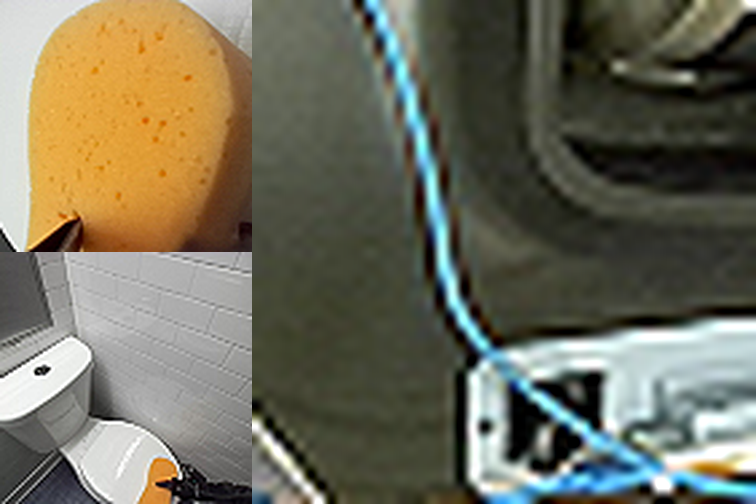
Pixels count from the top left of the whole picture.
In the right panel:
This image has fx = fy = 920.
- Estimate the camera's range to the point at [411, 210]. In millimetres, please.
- Approximately 290 mm.
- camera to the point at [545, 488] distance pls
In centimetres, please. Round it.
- 31 cm.
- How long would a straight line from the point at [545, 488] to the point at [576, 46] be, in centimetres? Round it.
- The distance is about 14 cm.
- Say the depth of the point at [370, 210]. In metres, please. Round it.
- Somewhere near 0.28 m.
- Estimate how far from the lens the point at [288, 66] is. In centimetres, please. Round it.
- I'd estimate 27 cm.
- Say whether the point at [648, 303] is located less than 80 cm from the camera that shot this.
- yes
